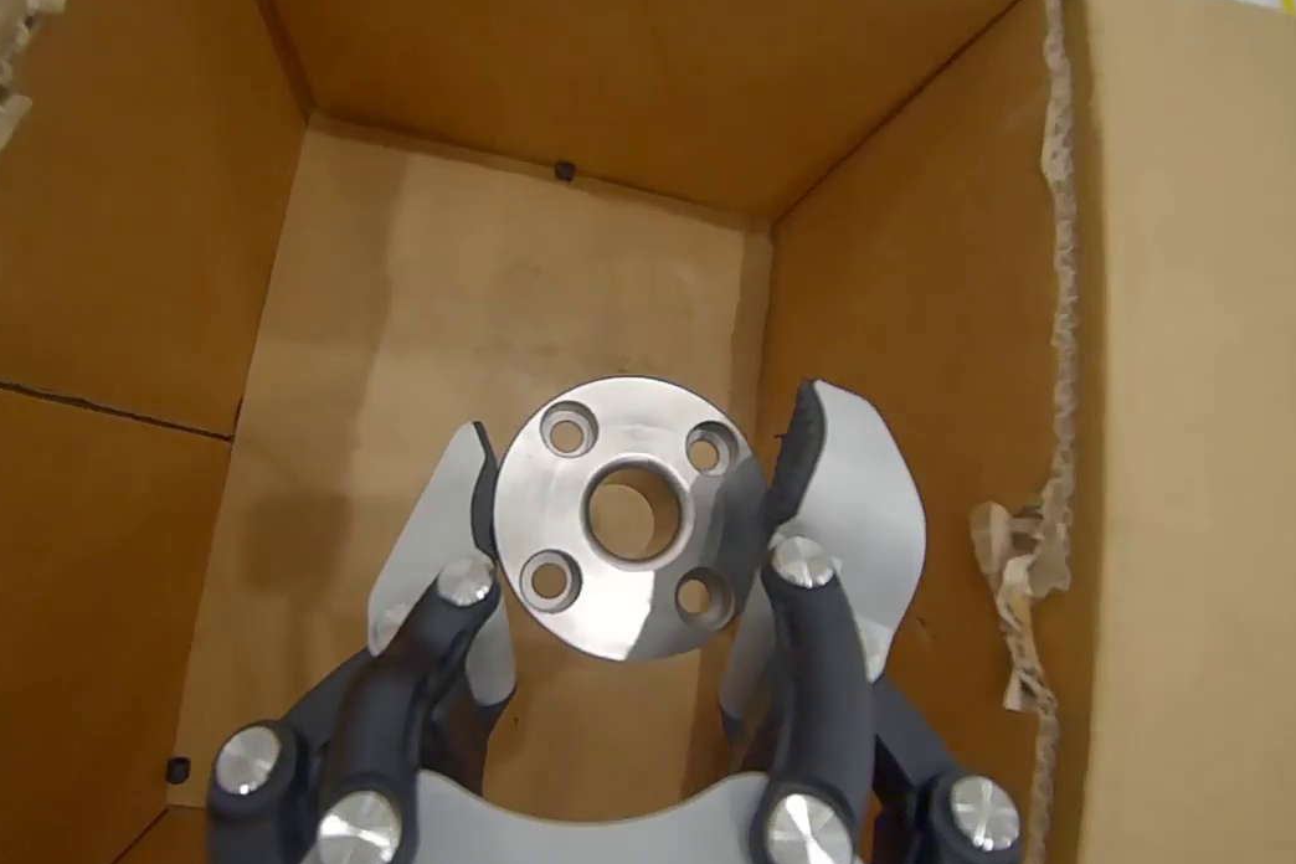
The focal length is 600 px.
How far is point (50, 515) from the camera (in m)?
0.137
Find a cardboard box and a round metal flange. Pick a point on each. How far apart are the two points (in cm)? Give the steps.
Cardboard box: at (234, 219), depth ≈ 20.0 cm
Round metal flange: at (647, 437), depth ≈ 11.9 cm
Difference in the image plane ≈ 15.3 cm
Depth difference = 20.0 - 11.9 = 8.1 cm
Total distance = √(difference in the image plane² + depth difference²) = √(15.3² + 8.1²) = 17.3 cm
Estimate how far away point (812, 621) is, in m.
0.078
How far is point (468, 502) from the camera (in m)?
0.105
